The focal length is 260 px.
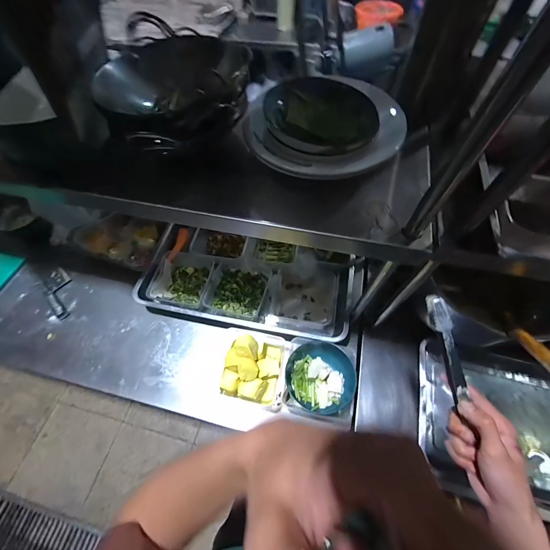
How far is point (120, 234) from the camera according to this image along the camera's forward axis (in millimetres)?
874

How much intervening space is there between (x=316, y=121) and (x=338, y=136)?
4.7 cm

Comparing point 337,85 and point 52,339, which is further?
point 52,339

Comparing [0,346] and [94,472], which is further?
[94,472]

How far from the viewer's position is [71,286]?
80.7 cm

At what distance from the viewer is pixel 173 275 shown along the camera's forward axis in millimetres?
783

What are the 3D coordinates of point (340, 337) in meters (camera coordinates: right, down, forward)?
(0.164, 0.157, 0.641)

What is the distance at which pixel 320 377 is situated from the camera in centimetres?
59.5

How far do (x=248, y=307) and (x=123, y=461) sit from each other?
3.790ft

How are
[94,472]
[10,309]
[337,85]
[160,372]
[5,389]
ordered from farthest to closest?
[5,389], [94,472], [10,309], [160,372], [337,85]

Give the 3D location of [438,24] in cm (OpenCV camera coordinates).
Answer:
(22.3, -34.2, 34.8)

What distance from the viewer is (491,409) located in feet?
1.058

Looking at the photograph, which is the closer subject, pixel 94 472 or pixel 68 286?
pixel 68 286

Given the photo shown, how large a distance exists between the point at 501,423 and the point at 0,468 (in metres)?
2.033

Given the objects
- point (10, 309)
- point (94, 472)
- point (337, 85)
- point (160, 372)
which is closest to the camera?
point (337, 85)

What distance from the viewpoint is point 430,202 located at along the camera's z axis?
302 mm

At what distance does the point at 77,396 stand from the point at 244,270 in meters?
1.348

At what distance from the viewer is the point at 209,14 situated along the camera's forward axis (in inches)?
71.38

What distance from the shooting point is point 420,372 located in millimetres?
598

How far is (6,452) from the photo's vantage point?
130.8cm

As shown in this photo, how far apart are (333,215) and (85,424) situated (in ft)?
5.344

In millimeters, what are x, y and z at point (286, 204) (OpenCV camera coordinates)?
(22, -128, 466)

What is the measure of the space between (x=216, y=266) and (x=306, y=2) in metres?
1.744
